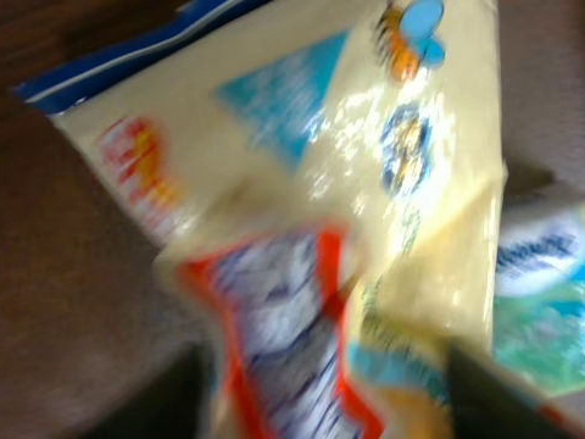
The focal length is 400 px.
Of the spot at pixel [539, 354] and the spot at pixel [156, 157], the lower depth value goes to the spot at pixel [156, 157].
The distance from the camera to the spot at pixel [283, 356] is 11.2 centimeters.
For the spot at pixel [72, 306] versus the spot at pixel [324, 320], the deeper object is the spot at pixel [72, 306].
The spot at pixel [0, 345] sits 18.2 centimeters from the camera.
